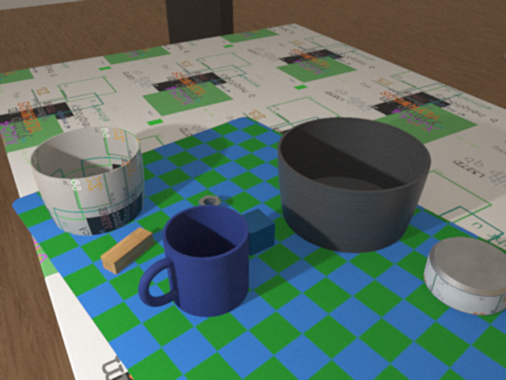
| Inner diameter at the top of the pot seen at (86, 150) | 124 millimetres |
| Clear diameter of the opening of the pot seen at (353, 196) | 171 millimetres |
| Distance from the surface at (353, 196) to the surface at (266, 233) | 109 millimetres |
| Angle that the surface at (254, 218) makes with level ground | 0 degrees |
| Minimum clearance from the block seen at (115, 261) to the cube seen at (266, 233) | 95 millimetres |
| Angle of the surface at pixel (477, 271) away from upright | 90 degrees |
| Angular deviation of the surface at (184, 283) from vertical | 0 degrees |
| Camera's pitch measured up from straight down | 55 degrees |
